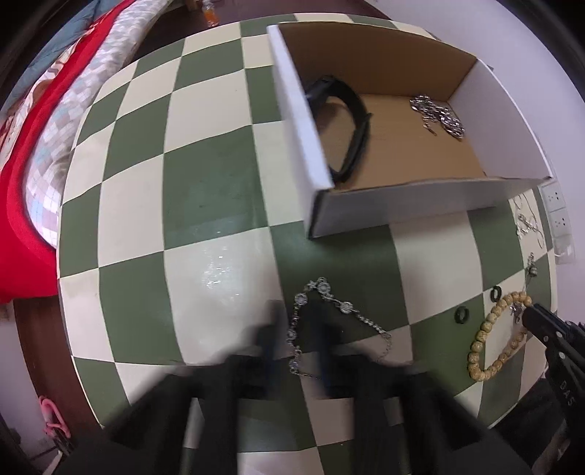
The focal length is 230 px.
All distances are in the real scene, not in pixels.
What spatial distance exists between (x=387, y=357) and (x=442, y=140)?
178 mm

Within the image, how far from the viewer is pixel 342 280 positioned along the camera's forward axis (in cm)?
13.2

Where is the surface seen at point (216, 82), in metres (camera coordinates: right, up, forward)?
(-0.072, 0.154, 0.158)

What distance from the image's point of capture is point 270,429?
11.7cm

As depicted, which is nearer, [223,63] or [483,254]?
[483,254]

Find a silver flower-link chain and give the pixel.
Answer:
[322, 289]

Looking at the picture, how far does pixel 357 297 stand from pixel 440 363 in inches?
3.44

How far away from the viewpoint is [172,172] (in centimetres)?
14.4

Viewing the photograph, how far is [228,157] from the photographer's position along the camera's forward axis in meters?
0.145

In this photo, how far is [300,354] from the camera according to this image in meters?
0.125

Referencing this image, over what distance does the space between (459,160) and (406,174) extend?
66mm

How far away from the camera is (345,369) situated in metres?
0.071

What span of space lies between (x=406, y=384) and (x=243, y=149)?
0.163m

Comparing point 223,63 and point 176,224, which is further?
point 223,63

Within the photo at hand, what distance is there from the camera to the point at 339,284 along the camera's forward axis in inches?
5.18

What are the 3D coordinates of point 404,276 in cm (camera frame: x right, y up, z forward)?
(7.2, -1.8, 13.2)

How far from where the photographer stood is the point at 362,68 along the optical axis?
0.404ft

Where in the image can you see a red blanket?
(22, 183)

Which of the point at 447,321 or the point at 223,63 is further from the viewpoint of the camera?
the point at 223,63
